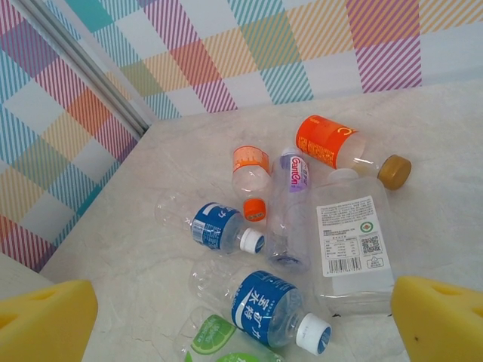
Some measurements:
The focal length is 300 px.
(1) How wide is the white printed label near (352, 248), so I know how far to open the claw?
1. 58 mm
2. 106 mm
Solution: 1
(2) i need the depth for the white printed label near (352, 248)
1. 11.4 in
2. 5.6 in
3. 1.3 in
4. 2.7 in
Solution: 1
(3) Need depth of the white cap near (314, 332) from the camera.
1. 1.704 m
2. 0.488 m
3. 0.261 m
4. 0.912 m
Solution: 3
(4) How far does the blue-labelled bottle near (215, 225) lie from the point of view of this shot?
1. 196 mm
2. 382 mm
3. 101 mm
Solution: 2
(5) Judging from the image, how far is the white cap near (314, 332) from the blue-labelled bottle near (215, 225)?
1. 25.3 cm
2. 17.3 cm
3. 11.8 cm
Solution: 2
